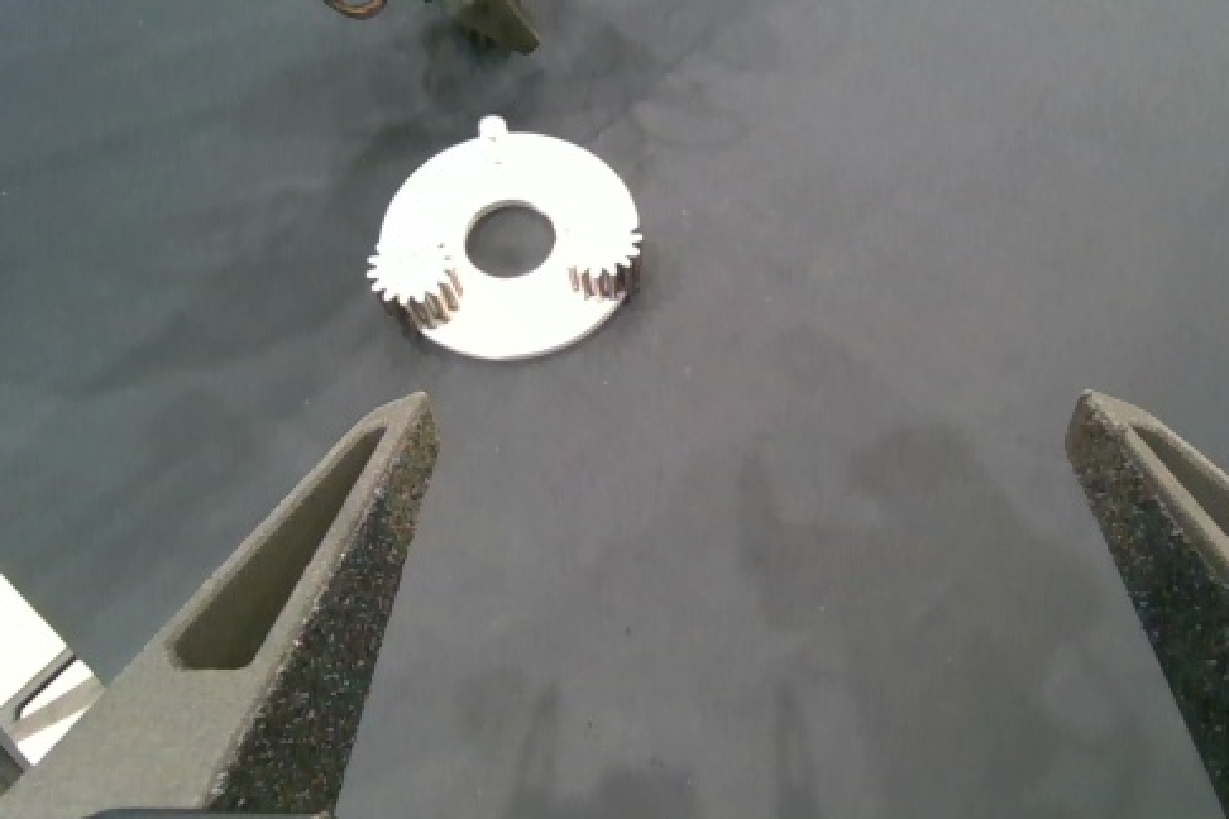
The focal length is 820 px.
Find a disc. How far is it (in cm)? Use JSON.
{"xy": [509, 246], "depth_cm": 44.6}
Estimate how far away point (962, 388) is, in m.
0.420
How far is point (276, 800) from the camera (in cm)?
7.4
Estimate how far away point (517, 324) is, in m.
0.422
